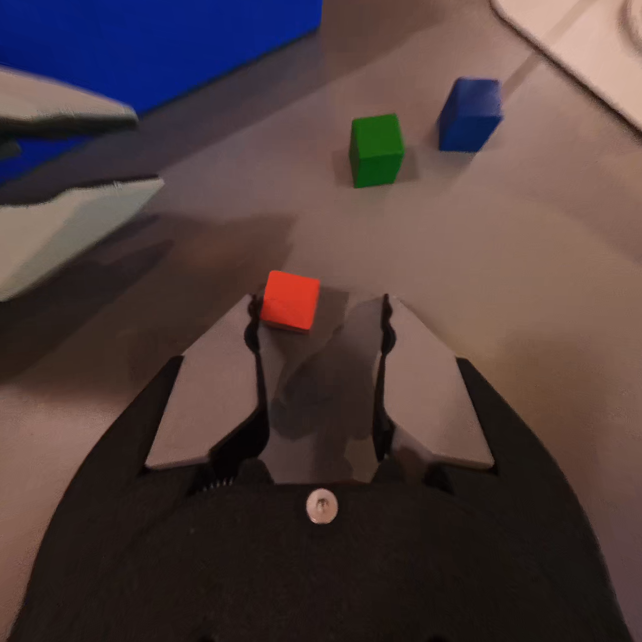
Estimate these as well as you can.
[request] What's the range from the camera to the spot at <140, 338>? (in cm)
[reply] 15.3 cm
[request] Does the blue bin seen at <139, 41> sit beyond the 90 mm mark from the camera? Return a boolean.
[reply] True
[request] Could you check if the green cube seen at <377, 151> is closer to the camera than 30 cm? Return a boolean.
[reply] True
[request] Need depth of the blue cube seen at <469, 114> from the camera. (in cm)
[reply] 14.7 cm
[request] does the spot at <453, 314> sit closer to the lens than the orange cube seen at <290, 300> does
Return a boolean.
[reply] False
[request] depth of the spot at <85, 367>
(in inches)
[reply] 5.9 in
